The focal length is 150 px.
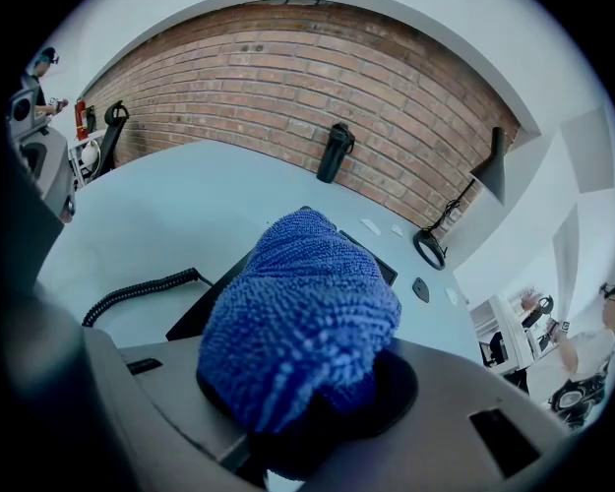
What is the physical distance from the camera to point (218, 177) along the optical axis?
1.115 ft

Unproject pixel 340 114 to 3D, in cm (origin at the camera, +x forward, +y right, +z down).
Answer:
(41.3, 11.5, -46.1)

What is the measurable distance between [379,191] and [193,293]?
645 millimetres

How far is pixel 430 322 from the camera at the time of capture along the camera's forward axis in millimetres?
225

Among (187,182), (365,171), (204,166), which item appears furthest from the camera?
(365,171)

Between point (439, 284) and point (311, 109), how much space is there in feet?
2.31

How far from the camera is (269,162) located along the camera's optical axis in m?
0.51

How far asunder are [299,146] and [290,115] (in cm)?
12.4

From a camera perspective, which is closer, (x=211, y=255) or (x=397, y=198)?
(x=211, y=255)

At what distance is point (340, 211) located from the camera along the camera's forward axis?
0.41 meters

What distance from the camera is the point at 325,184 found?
51.7 cm

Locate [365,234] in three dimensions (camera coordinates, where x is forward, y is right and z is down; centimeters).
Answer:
(35.9, 14.6, -2.9)

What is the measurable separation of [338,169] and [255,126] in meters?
0.40

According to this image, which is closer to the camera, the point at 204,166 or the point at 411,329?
the point at 411,329

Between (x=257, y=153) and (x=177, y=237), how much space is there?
1.777ft

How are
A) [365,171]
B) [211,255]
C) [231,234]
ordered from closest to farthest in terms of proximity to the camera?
[211,255] → [231,234] → [365,171]

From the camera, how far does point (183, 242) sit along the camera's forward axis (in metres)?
0.19

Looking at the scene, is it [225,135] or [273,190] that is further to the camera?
[225,135]

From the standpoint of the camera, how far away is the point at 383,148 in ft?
1.45

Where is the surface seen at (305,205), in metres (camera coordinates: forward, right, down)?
(0.367, -0.005, -0.103)

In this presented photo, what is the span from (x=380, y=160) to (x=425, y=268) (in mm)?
405

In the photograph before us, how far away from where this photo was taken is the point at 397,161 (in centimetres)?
45.6

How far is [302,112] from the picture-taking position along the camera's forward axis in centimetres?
43.8
